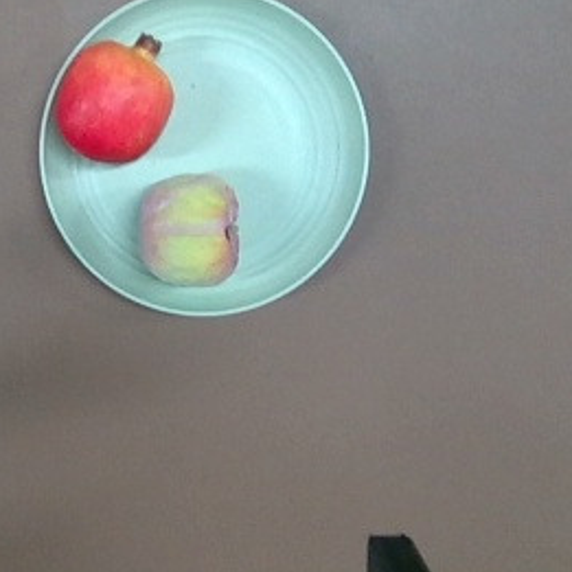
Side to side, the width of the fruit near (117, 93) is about 7.3 cm.
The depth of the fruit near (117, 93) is 53.0 cm.
